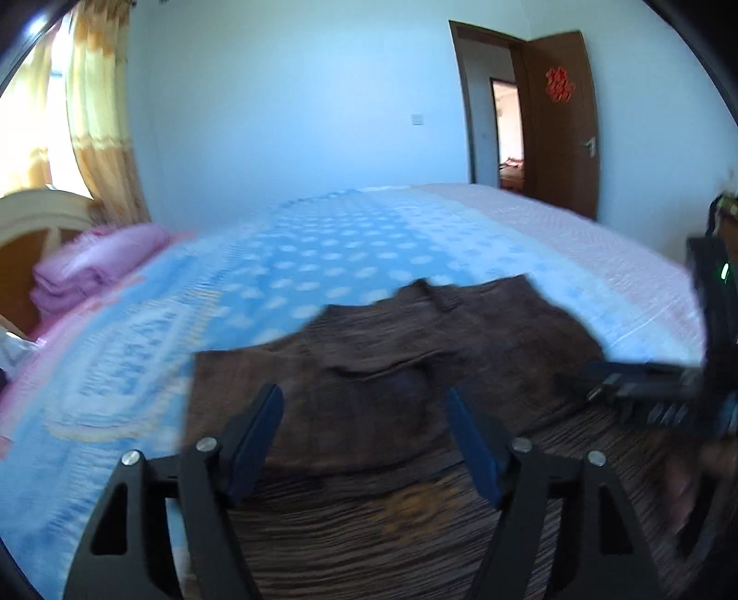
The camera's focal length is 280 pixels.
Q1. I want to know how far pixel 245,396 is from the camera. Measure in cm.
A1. I'd estimate 21.1 centimeters.

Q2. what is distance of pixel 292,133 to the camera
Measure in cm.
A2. Maybe 170.7 centimeters.

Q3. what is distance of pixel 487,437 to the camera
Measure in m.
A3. That's 0.073 meters.

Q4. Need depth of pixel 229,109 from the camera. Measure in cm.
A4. It's roughly 150.7 centimeters from the lens.

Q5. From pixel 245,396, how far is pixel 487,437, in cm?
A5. Around 19.3 centimeters, point to point.

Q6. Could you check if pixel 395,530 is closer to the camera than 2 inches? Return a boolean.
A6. false

